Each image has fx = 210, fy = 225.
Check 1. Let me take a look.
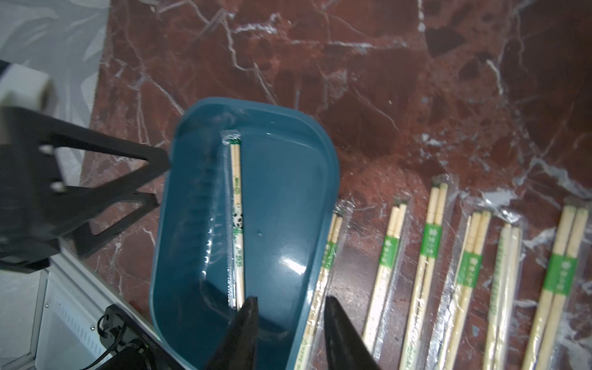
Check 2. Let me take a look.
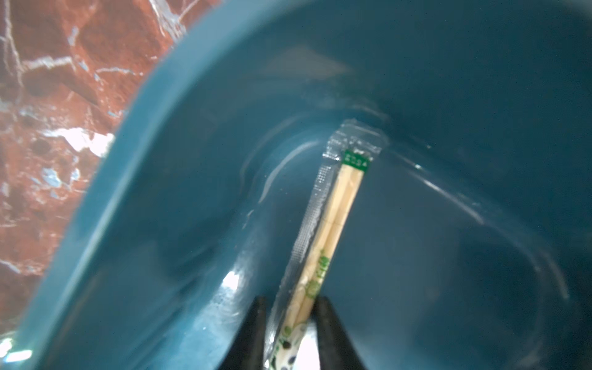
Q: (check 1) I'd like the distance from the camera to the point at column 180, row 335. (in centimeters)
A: 23.0 cm
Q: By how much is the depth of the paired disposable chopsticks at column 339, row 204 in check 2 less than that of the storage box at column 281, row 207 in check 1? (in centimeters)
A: 15.1 cm
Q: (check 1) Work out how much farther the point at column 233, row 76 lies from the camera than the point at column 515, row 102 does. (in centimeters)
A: 9.0 cm
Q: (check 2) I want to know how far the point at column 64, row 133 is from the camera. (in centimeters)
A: 9.9 cm
